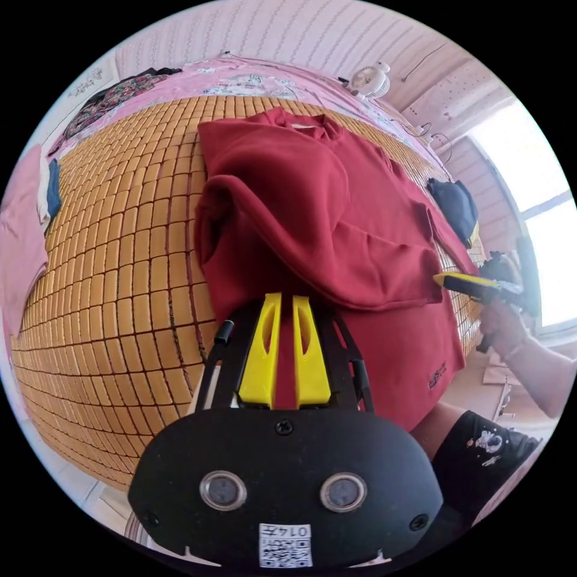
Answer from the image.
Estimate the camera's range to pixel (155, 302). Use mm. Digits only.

140

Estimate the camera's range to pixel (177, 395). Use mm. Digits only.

131

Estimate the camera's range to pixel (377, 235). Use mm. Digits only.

243

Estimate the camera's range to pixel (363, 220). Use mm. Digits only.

240

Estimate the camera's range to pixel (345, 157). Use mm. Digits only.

266

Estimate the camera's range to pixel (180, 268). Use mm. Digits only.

155

